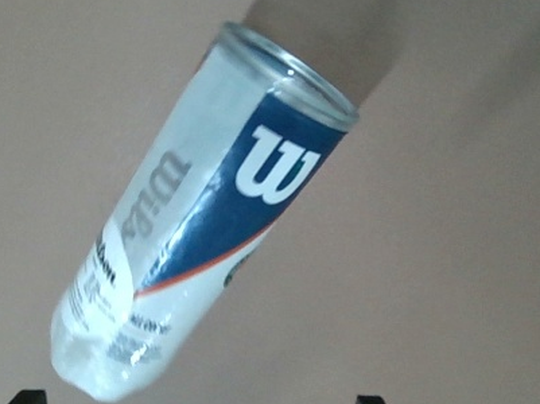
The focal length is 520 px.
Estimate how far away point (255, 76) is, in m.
0.210
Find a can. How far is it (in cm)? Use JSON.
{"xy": [255, 121], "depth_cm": 21.5}
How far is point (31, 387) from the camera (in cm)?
40.1
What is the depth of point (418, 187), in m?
0.291
